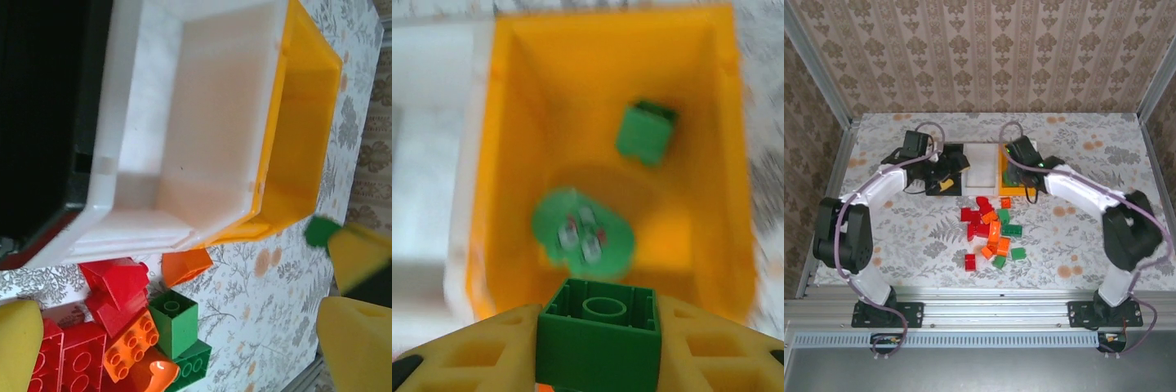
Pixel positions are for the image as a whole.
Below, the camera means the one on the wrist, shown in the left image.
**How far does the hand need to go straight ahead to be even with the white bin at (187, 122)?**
Close to 16.6 centimetres.

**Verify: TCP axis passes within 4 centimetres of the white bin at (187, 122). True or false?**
True.

